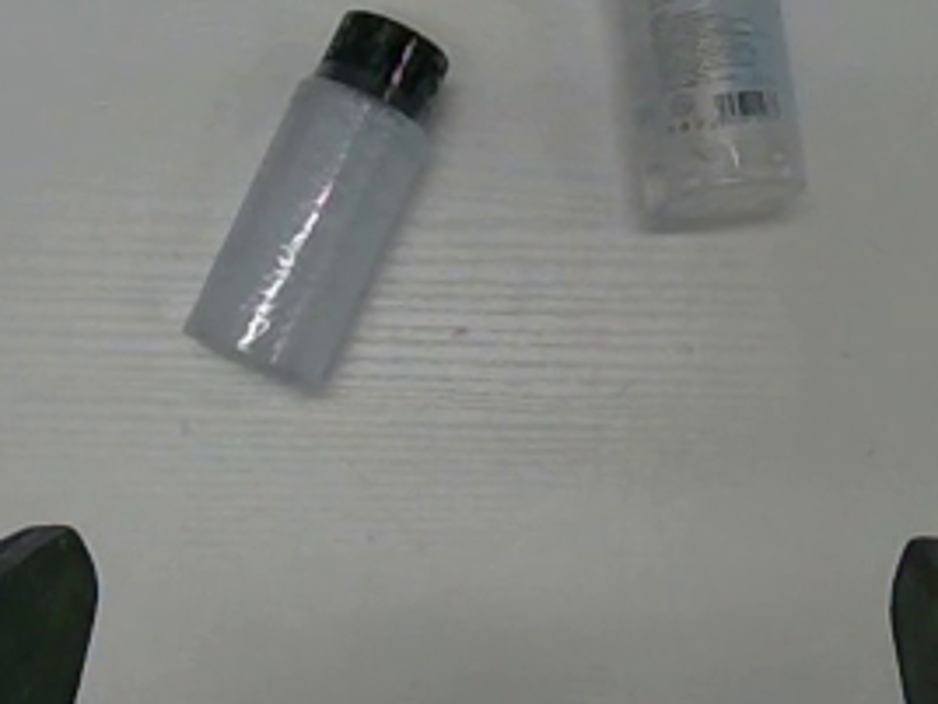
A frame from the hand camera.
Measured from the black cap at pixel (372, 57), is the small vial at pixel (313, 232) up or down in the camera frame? down
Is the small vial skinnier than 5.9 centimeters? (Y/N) Y
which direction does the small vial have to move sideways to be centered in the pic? right
